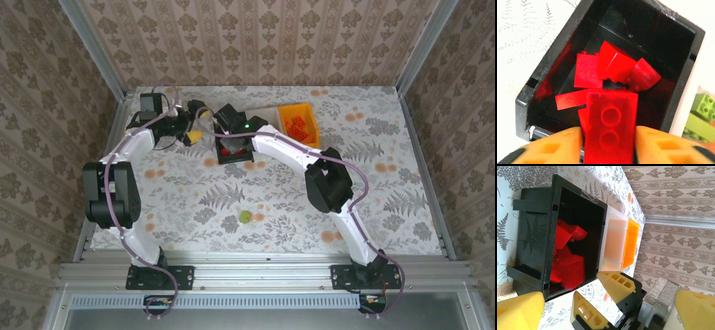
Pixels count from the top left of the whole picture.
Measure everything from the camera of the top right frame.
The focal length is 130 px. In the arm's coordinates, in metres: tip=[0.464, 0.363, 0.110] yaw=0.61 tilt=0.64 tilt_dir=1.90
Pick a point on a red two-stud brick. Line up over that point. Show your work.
Red two-stud brick: pixel (611, 109)
Spot straight below the gripper: (608, 132)
Offset right in the image ≈ -0.002 m
Offset up in the image ≈ 0.016 m
Image right, in the arm's axes = (cos(yaw), sin(yaw)) = (cos(0.61), sin(0.61)) = (0.820, 0.573)
Image up, in the arm's axes = (-sin(yaw), cos(yaw)) = (-0.573, 0.820)
Move = offset right · image right + offset up · image up = -0.002 · (0.820, 0.573) + 0.016 · (-0.573, 0.820) = (-0.011, 0.012) m
New position = tip + move = (0.464, 0.363) + (-0.011, 0.012) = (0.453, 0.375) m
Distance to move = √((-0.011)² + 0.012²) = 0.016 m
Lined up to begin with (within 0.02 m)? 0.016 < 0.02, so yes
